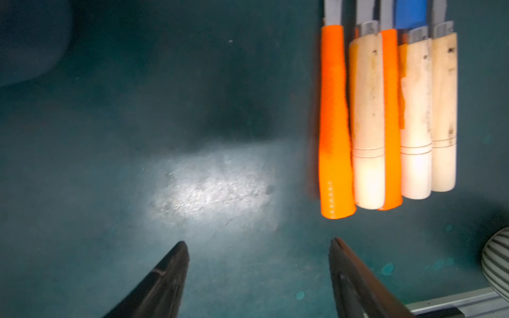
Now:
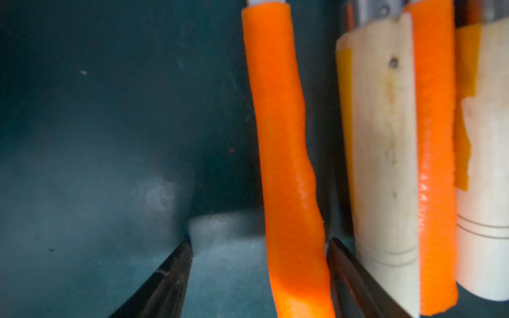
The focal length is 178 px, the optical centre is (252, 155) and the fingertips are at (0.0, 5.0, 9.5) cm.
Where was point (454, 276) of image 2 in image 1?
[400, 187]
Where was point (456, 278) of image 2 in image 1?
[400, 189]
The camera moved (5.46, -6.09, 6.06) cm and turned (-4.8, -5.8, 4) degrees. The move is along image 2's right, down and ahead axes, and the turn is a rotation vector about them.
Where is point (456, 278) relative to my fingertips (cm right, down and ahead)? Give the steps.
Same point in image 1: (400, 189)
Lens distortion: small
Corrected for the turn = (400, 189) rotated by (4.8, 5.8, -4) degrees = (433, 164)
Shift in y = 164 - 278 = -114 px
Pixels from centre = 164 - 155 = 9 px
Depth = (focal length * move down - pixels from centre * move ahead) / shift = (178 * (-6.09) - 9 * 6.06) / (-114) = (-1084.02 - 54.54) / (-114) = -1138.56 / (-114) = 10.0 cm
Right of the camera ≈ 11.4 cm
Down from the camera ≈ 6.6 cm
From the fingertips = (right, down, depth) - fingertips = (11.4, 6.6, 10.0) - (0.0, 5.0, 9.5) = (11.4, 1.6, 0.5) cm
Between the fingers? no
